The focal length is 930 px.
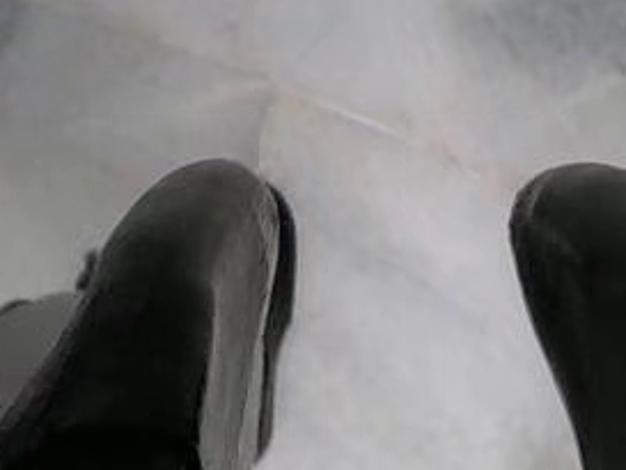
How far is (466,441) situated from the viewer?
65.4 cm

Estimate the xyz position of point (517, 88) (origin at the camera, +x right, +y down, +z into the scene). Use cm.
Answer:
(13.6, -10.0, 63.0)

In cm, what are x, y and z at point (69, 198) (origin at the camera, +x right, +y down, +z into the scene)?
(-16.7, -2.6, 62.5)

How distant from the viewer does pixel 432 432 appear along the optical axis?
652 mm

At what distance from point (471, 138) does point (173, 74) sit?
0.206m

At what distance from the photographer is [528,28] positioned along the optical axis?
62.6 cm

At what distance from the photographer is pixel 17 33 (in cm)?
61.1

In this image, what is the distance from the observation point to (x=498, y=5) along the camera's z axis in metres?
0.623

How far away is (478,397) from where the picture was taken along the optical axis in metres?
0.651

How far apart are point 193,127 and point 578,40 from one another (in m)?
0.265

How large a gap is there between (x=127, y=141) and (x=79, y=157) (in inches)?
1.37

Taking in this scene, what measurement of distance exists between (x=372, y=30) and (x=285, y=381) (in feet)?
0.808

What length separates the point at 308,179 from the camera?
63.0 centimetres

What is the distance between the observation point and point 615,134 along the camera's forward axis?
2.088ft

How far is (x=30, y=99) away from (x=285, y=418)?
0.280 metres

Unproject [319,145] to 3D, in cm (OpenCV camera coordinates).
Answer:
(0.4, -6.1, 62.8)

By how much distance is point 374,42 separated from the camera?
622mm
